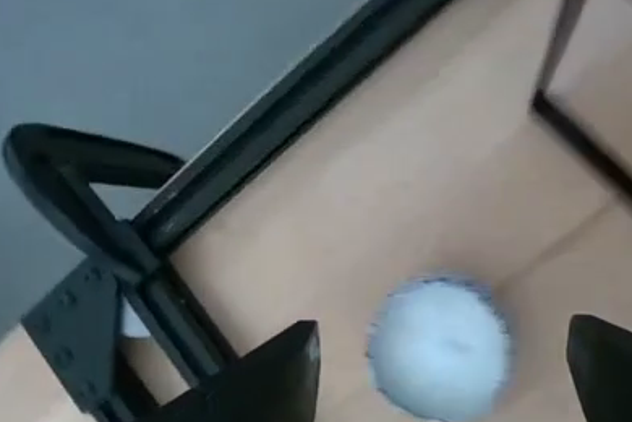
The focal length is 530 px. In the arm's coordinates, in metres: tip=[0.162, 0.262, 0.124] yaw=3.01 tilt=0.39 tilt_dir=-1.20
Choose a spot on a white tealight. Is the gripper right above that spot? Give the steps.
White tealight: at (436, 349)
Going straight down, the gripper lands at: (468, 289)
Error right in the picture ~ -0.012 m
Error up in the picture ~ -0.024 m
Picture right, in the arm's axes = (cos(yaw), sin(yaw)) = (cos(3.01), sin(3.01)) = (-0.991, 0.131)
Picture up, in the arm's axes = (-sin(yaw), cos(yaw)) = (-0.131, -0.991)
Move = error right * picture right + error up * picture up = -0.012 * (-0.991, 0.131) + (-0.024) * (-0.131, -0.991) = (0.015, 0.022) m
Target = tip + move = (0.162, 0.262) + (0.015, 0.022) = (0.177, 0.284) m
Distance to move = sqrt(0.015**2 + 0.022**2) = 0.027 m
Lined up (within 0.02 m)? 0.027 >= 0.02, so no
